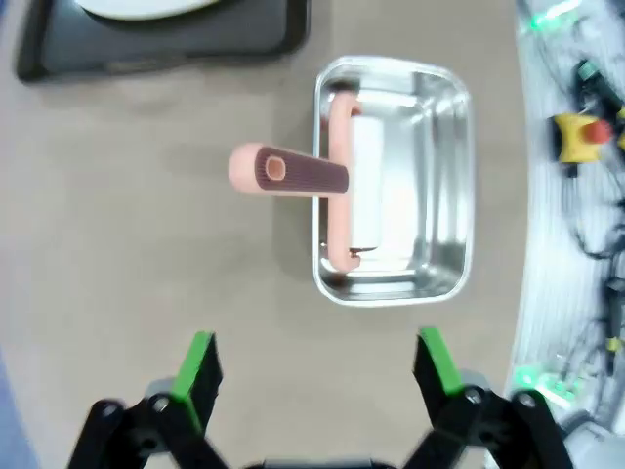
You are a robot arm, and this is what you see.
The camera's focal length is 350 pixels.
<question>Depth reading at the tray @ (165, 45)? No need to be exact.</question>
<answer>27 cm</answer>
<question>How much farther from the viewer is the spot at pixel (240, 290) than the spot at pixel (330, 156)? No need to be exact.</question>
<answer>5 cm</answer>
<question>Which is closer to where the photo was taken from, the spot at pixel (239, 120) or the spot at pixel (476, 433)?</question>
<answer>the spot at pixel (476, 433)</answer>
<question>What depth does the camera see the spot at pixel (367, 256) at? No need to be exact.</question>
<answer>32 cm</answer>
<question>Depth estimate for the spot at pixel (328, 102), please. No need to be exact.</question>
<answer>27 cm</answer>
<question>In this photo, does the spot at pixel (246, 18) lie less than 20 cm from the point the shot was taken from?</question>
<answer>no</answer>
<question>Compute the norm of the vector from the spot at pixel (239, 120) to the spot at pixel (476, 433). No need to be exact.</question>
<answer>28 cm</answer>
